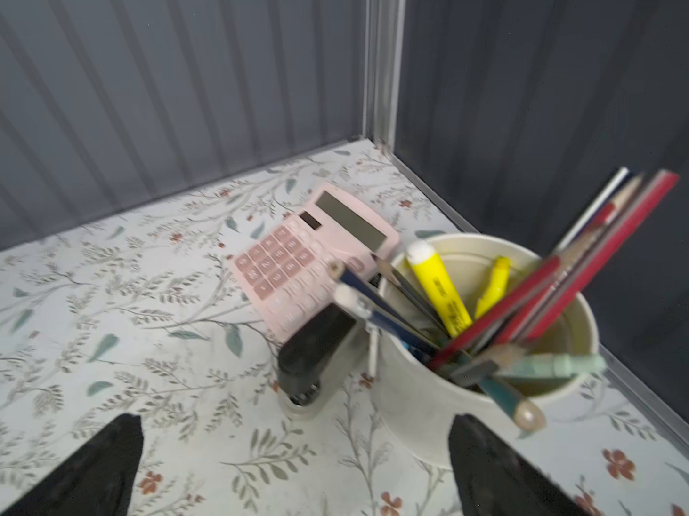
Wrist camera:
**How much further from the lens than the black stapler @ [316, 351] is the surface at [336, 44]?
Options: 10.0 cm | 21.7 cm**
21.7 cm

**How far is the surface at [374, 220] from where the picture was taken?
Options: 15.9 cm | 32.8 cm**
32.8 cm

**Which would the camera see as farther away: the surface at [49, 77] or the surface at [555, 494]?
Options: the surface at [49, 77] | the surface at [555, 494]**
the surface at [49, 77]

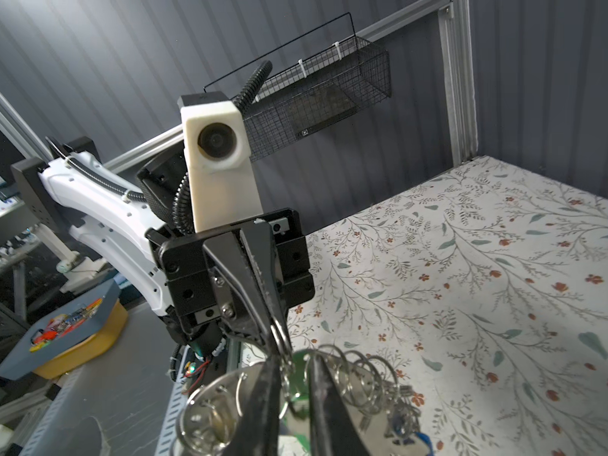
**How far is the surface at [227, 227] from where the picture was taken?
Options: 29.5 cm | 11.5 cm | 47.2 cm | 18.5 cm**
18.5 cm

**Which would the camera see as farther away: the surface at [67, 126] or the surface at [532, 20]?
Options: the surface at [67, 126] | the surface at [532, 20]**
the surface at [67, 126]

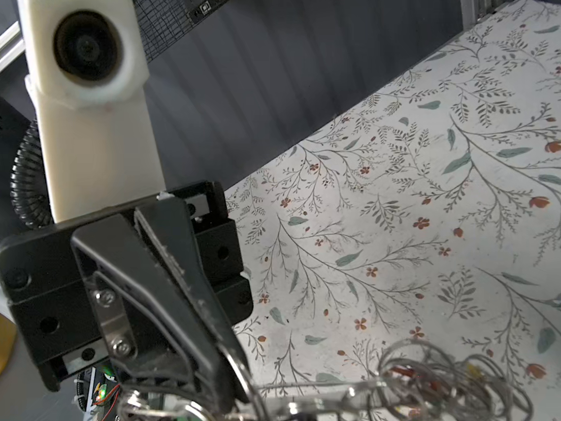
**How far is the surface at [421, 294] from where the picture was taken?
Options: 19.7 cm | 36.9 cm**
36.9 cm

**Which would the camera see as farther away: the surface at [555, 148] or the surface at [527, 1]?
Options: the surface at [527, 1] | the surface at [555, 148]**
the surface at [527, 1]

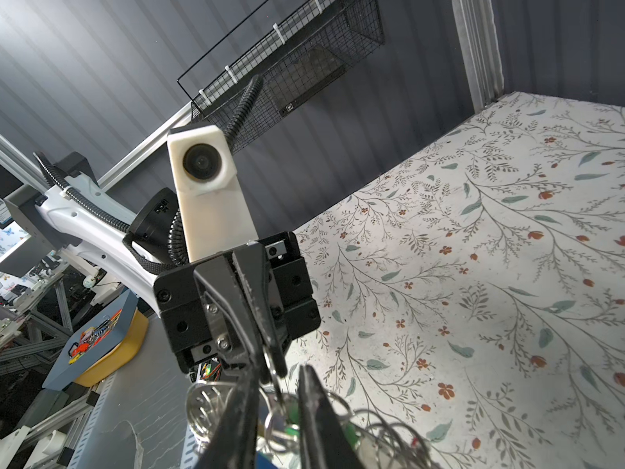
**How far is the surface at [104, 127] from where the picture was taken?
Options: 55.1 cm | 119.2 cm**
55.1 cm

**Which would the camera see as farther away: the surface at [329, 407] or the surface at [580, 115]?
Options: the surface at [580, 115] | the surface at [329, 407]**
the surface at [580, 115]

